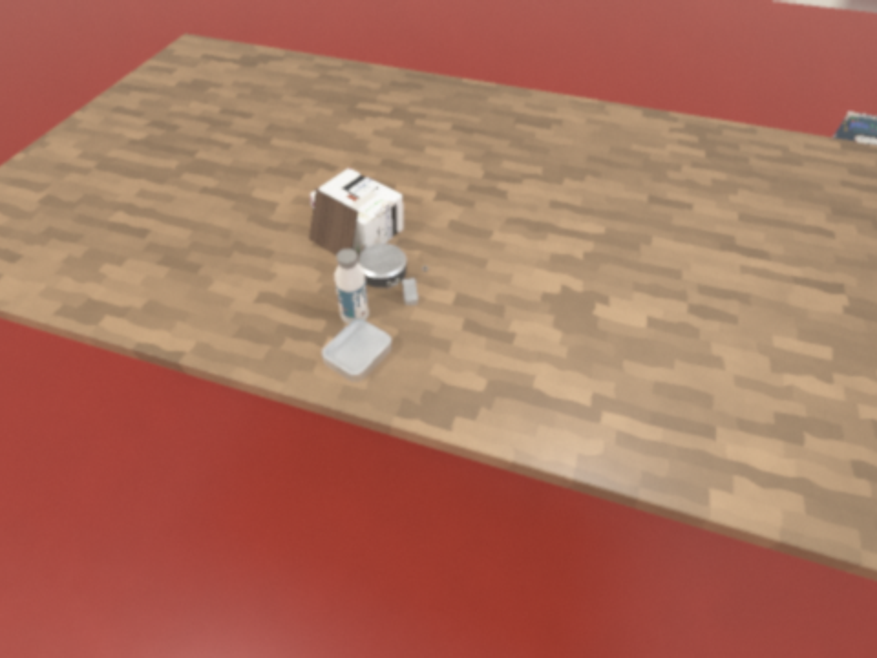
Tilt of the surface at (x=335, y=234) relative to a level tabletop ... 69 deg
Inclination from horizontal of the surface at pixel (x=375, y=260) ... 0 deg
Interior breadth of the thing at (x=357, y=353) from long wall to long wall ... 67 mm
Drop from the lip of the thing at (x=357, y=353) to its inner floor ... 16 mm
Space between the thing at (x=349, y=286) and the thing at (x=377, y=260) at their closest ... 41 mm
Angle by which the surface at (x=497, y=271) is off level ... 0 deg
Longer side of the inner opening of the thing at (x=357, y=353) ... 84 mm
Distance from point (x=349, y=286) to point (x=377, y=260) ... 131 mm
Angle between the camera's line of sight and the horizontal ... 50 deg
